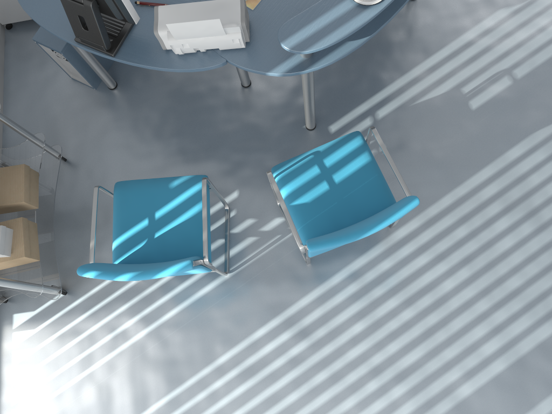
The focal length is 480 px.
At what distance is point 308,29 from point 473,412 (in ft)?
6.39

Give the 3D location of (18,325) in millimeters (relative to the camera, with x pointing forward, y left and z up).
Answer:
(2657, 1433, -661)

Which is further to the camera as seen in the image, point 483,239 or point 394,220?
point 483,239

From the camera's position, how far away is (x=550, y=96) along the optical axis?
2.70 metres

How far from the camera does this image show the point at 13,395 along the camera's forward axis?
2562mm

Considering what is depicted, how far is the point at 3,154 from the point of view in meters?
2.61

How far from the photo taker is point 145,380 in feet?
8.26

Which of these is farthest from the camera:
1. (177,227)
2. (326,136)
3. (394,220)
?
(326,136)

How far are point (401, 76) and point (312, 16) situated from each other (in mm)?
1057

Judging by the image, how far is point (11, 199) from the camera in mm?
2387

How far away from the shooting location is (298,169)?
90.7 inches

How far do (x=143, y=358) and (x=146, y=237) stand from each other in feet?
2.33

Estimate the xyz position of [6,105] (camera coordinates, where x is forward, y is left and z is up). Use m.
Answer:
(3.03, 1.71, 0.64)

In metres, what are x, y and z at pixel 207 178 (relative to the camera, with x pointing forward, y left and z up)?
(2.22, 0.32, 0.13)

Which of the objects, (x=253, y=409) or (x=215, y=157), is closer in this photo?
(x=253, y=409)

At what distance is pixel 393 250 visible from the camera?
256cm

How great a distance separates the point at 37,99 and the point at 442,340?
9.11 feet

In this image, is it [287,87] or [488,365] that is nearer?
[488,365]

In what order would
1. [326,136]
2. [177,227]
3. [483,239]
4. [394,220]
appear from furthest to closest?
1. [326,136]
2. [483,239]
3. [177,227]
4. [394,220]

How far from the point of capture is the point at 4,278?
2143 mm

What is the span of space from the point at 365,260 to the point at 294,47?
47.4 inches

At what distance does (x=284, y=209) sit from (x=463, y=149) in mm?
1203

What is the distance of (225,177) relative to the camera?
2.76 m
